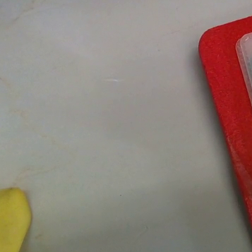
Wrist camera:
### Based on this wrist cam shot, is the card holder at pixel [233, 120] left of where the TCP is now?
No

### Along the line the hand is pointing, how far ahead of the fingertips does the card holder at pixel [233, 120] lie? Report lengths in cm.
1.4 cm

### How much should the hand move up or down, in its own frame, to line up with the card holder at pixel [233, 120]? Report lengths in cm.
Up: 2.4 cm

